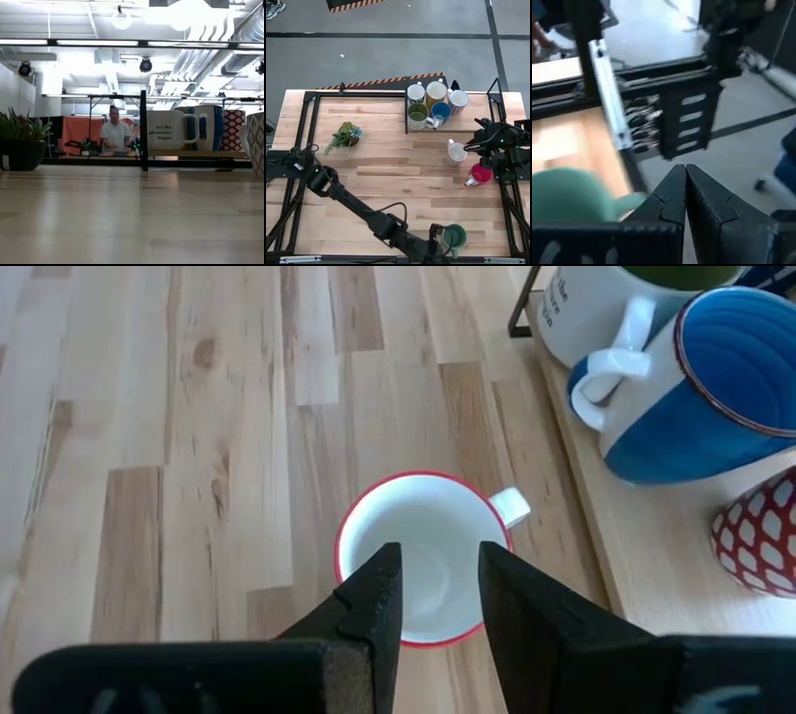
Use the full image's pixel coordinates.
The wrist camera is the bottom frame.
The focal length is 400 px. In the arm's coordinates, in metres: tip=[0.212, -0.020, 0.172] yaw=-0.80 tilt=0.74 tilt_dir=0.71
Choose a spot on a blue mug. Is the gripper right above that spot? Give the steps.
Blue mug: pixel (734, 378)
Spot straight below the gripper: (404, 616)
Offset right in the image ≈ 0.183 m
Offset up in the image ≈ 0.124 m
Image right, in the arm's axes = (cos(yaw), sin(yaw)) = (cos(-0.80), sin(-0.80)) = (0.697, -0.717)
Image up, in the arm's axes = (-sin(yaw), cos(yaw)) = (0.717, 0.697)
Move = offset right · image right + offset up · image up = 0.183 · (0.697, -0.717) + 0.124 · (0.717, 0.697) = (0.216, -0.045) m
Goal = tip + move = (0.212, -0.020) + (0.216, -0.045) = (0.428, -0.065) m
Length of the move = √(0.216² + (-0.045)²) = 0.221 m
Lined up (within 0.02 m)? 0.221 ≥ 0.02, so no
